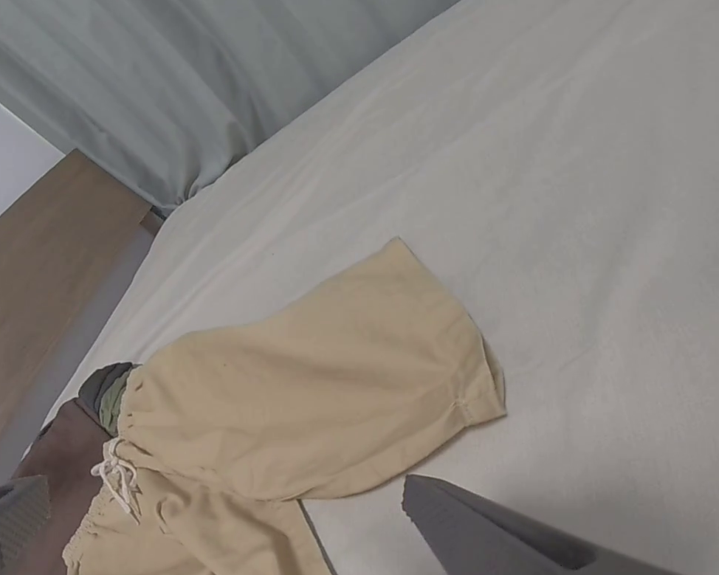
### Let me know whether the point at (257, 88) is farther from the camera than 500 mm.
Yes.

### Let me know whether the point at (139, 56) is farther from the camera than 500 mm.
Yes.

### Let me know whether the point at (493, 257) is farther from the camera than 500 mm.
No.

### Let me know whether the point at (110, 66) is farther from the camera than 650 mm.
Yes.

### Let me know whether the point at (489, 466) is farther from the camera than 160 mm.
Yes.

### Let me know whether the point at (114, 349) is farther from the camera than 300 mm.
Yes.

